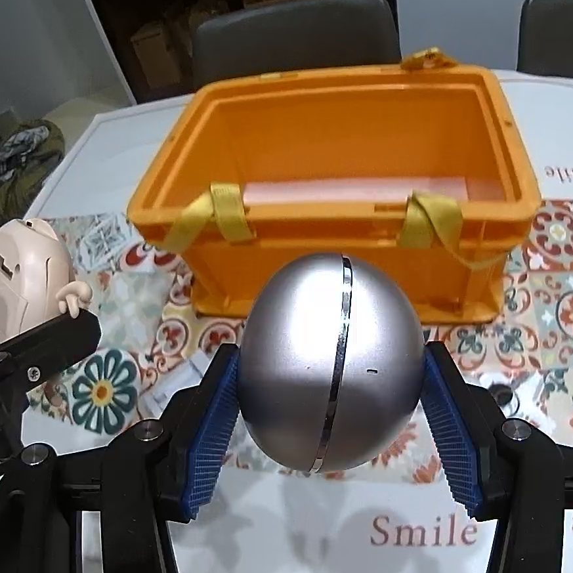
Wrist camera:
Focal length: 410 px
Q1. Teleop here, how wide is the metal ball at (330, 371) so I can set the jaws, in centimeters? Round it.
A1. 5 centimeters

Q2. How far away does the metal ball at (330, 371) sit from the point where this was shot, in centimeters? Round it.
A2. 9 centimeters

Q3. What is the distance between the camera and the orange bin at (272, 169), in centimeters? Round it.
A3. 45 centimeters

